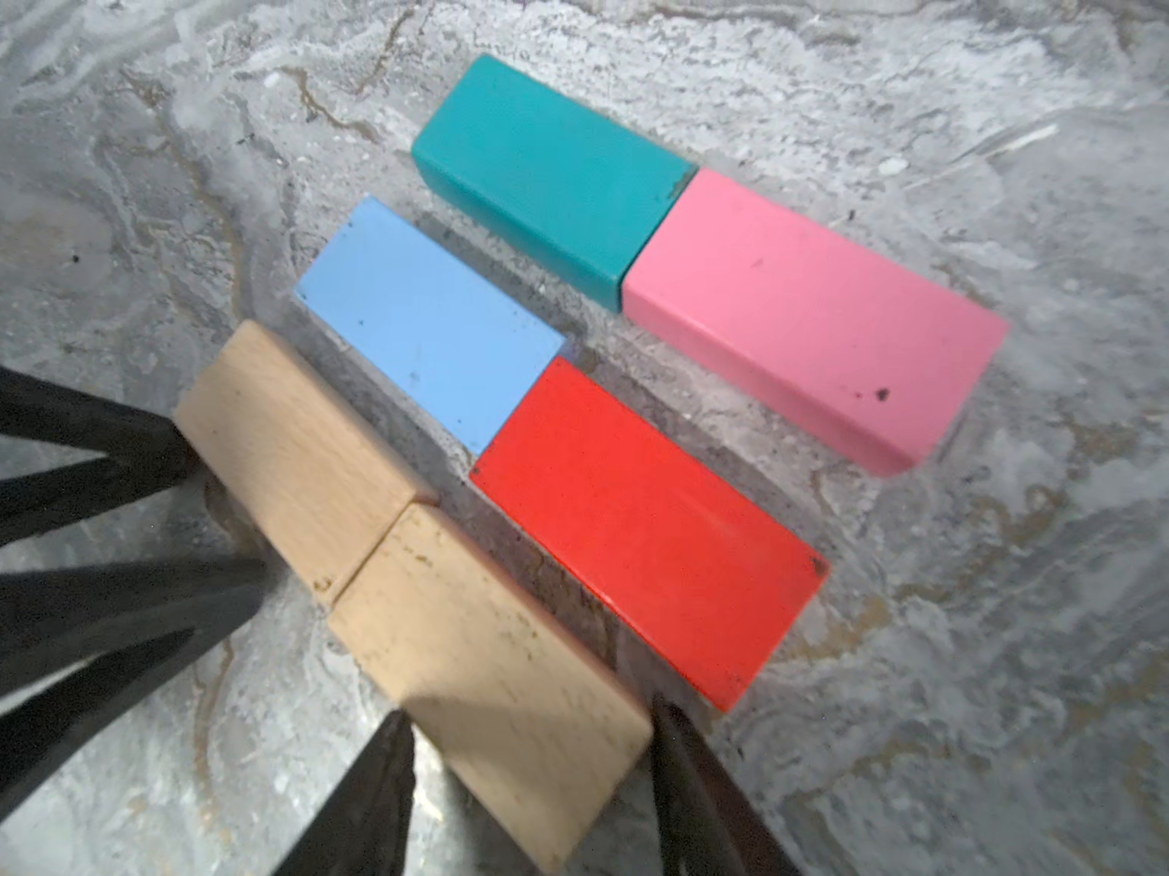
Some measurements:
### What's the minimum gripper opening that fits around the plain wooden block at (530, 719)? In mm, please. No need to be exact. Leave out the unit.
33

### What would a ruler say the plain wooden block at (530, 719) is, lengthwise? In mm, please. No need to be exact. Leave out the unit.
64

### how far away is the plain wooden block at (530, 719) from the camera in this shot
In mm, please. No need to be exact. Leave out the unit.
100

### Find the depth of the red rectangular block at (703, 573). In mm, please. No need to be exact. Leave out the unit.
87

